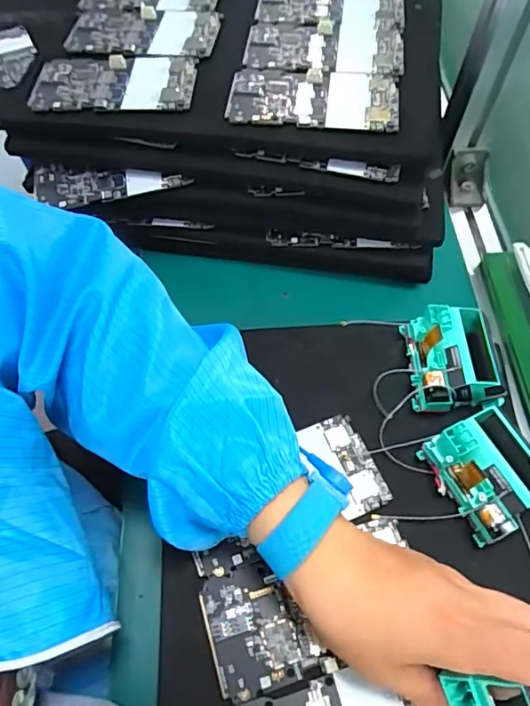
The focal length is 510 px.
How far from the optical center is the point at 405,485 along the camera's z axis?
33.8cm

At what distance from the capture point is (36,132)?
0.408 m

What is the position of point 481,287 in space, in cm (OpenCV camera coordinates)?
(19.9, -6.0, 46.8)

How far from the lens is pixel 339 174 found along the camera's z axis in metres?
0.390

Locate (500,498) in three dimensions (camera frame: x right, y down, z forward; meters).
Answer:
(0.141, 0.087, 0.306)

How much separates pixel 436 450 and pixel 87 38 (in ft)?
1.450

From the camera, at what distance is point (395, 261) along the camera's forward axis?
1.430ft

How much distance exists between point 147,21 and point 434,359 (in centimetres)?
38.3

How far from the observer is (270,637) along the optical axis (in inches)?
11.54

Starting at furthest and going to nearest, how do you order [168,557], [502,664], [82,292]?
1. [168,557]
2. [82,292]
3. [502,664]

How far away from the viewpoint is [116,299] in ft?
0.960

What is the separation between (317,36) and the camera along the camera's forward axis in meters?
0.430

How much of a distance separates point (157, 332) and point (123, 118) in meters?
0.203

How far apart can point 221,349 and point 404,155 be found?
0.213 m

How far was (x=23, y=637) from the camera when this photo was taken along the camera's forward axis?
8.51 inches

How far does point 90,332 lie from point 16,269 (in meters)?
0.049

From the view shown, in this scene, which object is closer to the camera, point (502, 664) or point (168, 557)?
point (502, 664)

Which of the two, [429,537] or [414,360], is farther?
[414,360]

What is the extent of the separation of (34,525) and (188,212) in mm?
272

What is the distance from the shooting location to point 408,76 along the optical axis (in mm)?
407

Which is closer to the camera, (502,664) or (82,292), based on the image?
(502,664)

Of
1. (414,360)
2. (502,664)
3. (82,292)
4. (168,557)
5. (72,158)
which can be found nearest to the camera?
(502,664)

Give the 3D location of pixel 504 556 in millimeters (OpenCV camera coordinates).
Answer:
(147, 125, 313)
